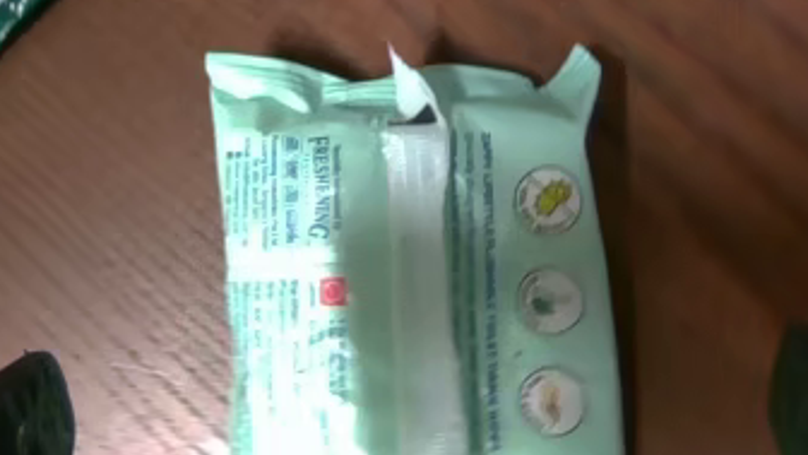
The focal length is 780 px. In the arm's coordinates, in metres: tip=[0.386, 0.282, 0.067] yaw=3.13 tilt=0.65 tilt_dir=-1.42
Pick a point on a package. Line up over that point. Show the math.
Package: pixel (424, 432)
Spot straight below the gripper: (430, 372)
Error right in the picture ≈ -0.001 m
Error up in the picture ≈ -0.010 m
Picture right, in the arm's axes = (cos(yaw), sin(yaw)) = (cos(3.13), sin(3.13)) = (-1.000, 0.012)
Picture up, in the arm's axes = (-sin(yaw), cos(yaw)) = (-0.012, -1.000)
Move = error right * picture right + error up * picture up = -0.001 * (-1.000, 0.012) + (-0.010) * (-0.012, -1.000) = (0.001, 0.010) m
Target = tip + move = (0.386, 0.282) + (0.001, 0.010) = (0.387, 0.292) m
Length of the move = sqrt(0.001^2 + 0.010^2) = 0.010 m
Lined up before the move (within 0.02 m)? 0.010 < 0.02, so yes
